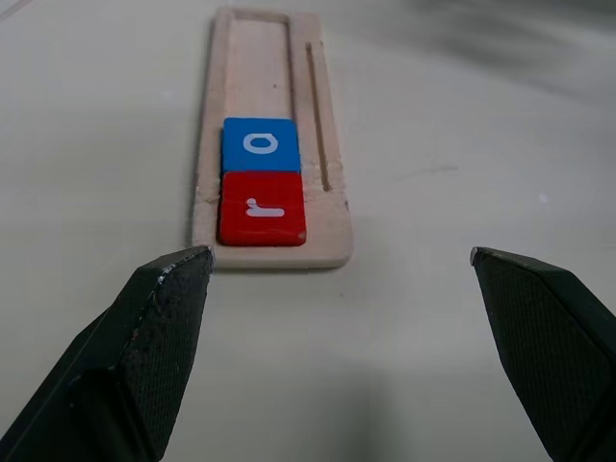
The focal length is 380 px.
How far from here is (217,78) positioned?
197 mm

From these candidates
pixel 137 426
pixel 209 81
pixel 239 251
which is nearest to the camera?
pixel 137 426

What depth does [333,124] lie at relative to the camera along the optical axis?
19.0 cm

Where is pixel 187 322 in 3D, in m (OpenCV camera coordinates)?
(-0.026, 0.020, 0.081)

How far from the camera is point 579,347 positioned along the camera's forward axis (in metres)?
0.06

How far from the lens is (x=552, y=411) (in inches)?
2.73

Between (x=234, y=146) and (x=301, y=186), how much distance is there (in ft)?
0.11

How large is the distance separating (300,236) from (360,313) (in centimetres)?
3.6

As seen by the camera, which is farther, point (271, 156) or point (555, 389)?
point (271, 156)

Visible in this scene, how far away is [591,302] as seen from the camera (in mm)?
67

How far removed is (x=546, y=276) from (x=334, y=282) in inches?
3.17

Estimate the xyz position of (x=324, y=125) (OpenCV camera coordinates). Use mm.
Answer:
(8, -52, 188)

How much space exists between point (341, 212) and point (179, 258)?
85 mm

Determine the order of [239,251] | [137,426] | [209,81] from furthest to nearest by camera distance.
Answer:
[209,81] → [239,251] → [137,426]

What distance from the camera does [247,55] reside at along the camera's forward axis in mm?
213

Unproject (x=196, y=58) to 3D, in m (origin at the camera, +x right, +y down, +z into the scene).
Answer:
(-0.064, -0.097, 0.212)

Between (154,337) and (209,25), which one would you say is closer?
(154,337)

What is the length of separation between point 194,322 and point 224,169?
3.22 inches

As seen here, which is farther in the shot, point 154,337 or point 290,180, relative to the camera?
point 290,180

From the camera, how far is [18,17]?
0.688 ft

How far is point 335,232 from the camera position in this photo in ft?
0.49

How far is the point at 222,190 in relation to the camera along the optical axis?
148 mm
